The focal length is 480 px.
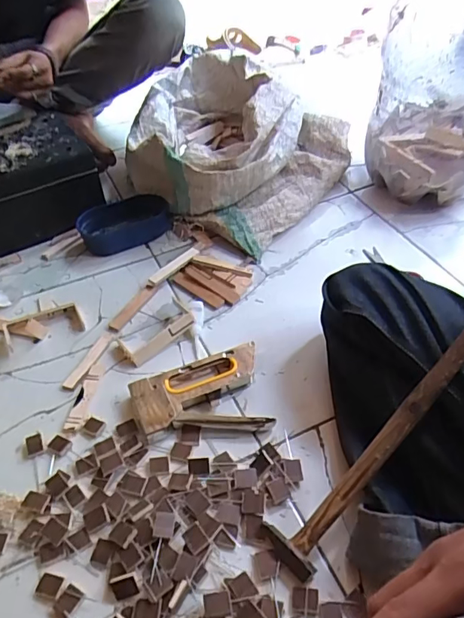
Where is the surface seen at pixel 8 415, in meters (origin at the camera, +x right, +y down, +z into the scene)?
(-0.279, 0.133, 0.601)

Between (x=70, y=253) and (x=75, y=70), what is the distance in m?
0.374

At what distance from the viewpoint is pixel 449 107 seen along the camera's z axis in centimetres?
76.8

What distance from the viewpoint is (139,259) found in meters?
0.807

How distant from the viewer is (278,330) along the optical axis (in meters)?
0.683

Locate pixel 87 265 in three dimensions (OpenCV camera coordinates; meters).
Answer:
(-0.239, -0.072, 0.795)

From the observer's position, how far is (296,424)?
1.908 feet

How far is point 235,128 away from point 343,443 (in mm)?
744

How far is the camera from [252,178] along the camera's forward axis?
31.49 inches

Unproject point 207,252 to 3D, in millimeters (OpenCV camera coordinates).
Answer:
(-40, -94, 798)

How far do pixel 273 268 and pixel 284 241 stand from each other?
0.201 ft

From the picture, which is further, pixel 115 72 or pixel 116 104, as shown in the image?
pixel 116 104

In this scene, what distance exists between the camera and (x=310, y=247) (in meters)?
0.809

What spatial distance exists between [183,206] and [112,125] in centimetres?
45.4

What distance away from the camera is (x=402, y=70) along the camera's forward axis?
0.730m

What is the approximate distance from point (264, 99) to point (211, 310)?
0.382m

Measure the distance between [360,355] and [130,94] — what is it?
2.602 feet

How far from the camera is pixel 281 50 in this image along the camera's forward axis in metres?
1.462

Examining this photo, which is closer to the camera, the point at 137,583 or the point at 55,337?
the point at 137,583

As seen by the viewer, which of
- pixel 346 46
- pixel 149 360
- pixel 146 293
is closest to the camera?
pixel 149 360

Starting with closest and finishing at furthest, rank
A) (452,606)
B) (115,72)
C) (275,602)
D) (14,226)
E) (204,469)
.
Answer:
1. (452,606)
2. (275,602)
3. (204,469)
4. (14,226)
5. (115,72)

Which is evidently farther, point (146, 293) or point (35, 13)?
point (35, 13)

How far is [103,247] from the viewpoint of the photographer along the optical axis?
0.801 meters
